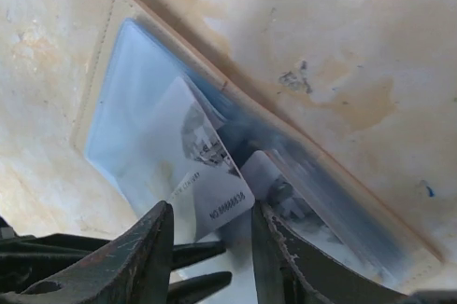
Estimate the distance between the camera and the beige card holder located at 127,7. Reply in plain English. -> Somewhere near 16.4 centimetres.
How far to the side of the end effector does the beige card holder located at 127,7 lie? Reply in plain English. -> Just about 3.5 centimetres left.
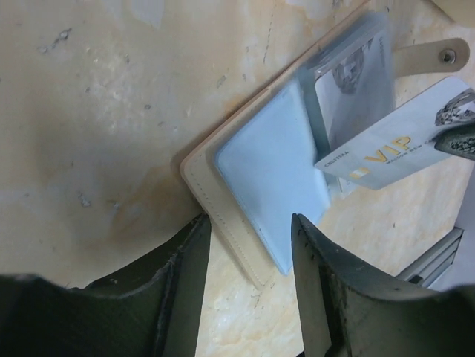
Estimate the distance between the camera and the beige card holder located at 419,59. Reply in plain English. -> Somewhere near 20.6 centimetres.
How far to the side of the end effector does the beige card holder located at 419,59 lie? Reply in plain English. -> Just about 11.1 centimetres right.
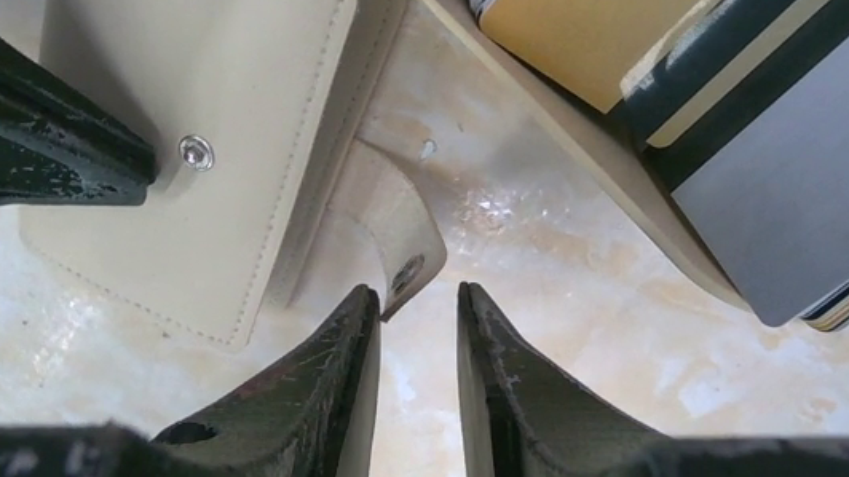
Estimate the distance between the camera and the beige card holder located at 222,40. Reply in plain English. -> Somewhere near 14.6 centimetres.
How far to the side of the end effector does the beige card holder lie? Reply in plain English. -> Just about 4.1 centimetres left.
